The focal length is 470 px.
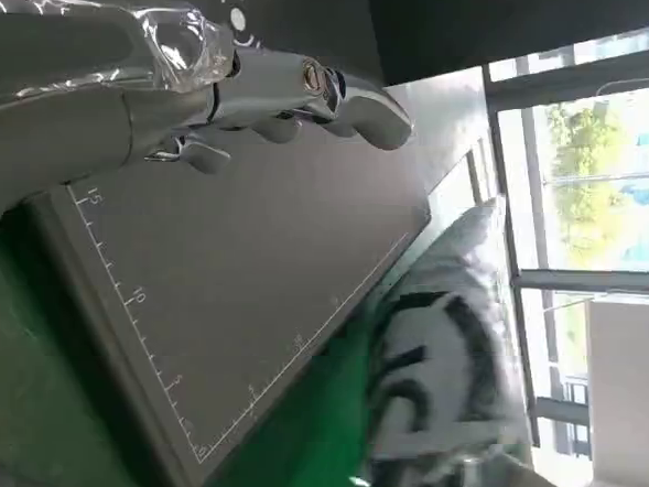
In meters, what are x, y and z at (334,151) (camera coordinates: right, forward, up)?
(0.007, 0.360, 0.069)

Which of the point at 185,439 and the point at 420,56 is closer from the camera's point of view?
the point at 185,439

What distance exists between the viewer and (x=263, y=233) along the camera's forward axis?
30.0cm

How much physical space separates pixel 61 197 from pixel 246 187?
0.11 meters

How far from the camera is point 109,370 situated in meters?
0.22

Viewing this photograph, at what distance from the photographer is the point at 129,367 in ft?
0.73

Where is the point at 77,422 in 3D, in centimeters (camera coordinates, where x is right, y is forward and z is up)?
(-12.7, 23.2, -9.2)

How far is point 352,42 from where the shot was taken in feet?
1.17

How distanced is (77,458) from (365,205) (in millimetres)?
269

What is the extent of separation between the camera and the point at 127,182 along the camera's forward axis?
0.22 m

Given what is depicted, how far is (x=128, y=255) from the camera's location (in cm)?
22.3

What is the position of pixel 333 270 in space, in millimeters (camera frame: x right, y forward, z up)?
(6, 359, -21)

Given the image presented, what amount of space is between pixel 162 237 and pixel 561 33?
0.29 metres

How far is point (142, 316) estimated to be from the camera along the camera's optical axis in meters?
0.23

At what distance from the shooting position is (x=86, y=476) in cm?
23.5

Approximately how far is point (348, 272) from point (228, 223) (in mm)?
128

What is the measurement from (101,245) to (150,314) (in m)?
0.04

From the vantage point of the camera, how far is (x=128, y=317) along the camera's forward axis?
0.729 feet

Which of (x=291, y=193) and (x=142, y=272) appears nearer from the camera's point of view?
(x=142, y=272)

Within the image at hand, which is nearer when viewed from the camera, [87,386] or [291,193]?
[87,386]

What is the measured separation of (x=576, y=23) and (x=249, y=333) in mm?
290
